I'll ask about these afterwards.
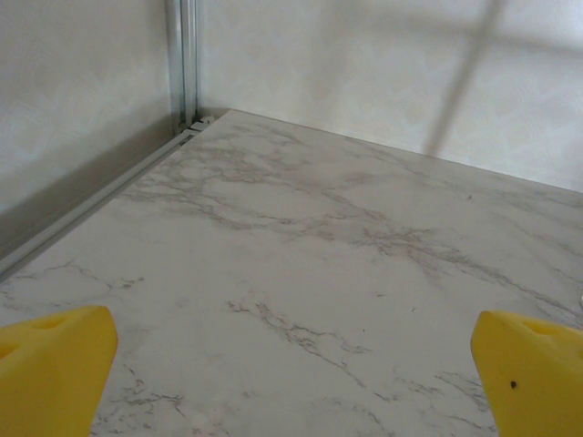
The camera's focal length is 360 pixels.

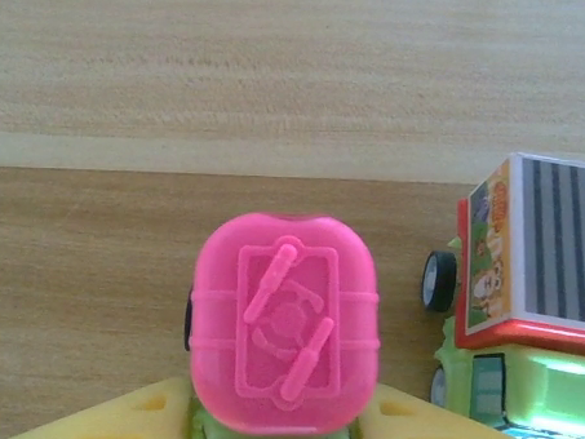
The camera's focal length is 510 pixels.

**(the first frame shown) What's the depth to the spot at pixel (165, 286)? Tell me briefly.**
That's 248 millimetres.

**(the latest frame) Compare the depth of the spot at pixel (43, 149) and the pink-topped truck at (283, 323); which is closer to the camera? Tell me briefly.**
I'd say the pink-topped truck at (283, 323).

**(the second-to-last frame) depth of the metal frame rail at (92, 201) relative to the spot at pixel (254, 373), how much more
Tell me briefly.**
Close to 130 millimetres.

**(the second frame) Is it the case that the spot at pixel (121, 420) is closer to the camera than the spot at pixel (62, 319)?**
Yes

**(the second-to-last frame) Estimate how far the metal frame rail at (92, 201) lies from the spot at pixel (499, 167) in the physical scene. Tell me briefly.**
About 483 millimetres, straight-line.

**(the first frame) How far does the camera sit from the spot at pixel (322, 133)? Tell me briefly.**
Approximately 497 millimetres.

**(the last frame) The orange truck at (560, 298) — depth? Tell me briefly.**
77 millimetres.

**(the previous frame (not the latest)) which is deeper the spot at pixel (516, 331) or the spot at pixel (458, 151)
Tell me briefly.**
The spot at pixel (458, 151) is further away.

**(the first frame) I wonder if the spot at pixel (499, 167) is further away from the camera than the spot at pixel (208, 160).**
Yes

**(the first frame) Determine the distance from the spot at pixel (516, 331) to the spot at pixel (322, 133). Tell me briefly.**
I get 443 millimetres.

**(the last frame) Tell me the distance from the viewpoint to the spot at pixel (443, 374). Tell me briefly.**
Approximately 99 millimetres.

